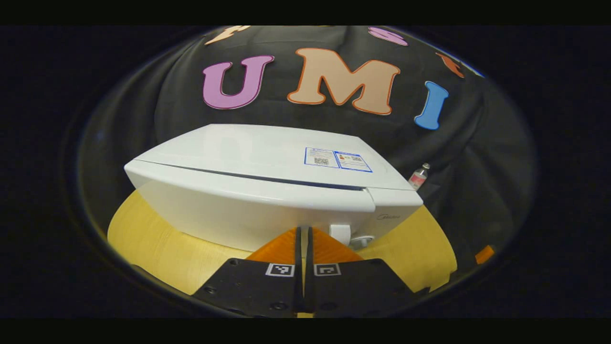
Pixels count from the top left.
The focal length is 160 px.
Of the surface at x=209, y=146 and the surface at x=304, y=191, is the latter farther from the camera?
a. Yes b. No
b.
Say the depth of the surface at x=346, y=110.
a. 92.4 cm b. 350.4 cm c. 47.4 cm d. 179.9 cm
c.
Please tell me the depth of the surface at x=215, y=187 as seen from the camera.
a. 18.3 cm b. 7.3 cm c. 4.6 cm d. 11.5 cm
d.
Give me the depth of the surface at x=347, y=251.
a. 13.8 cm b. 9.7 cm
b.
